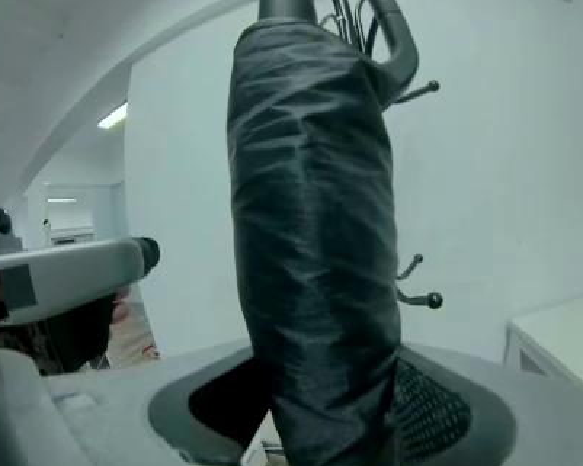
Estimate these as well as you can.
Operator: The folded black umbrella at column 310, row 280 is how far from the camera in millimetres? Format: JSON
Robot: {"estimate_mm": 70}
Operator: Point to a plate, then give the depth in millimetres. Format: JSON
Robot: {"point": null, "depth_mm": null}
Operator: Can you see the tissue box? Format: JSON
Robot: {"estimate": false}
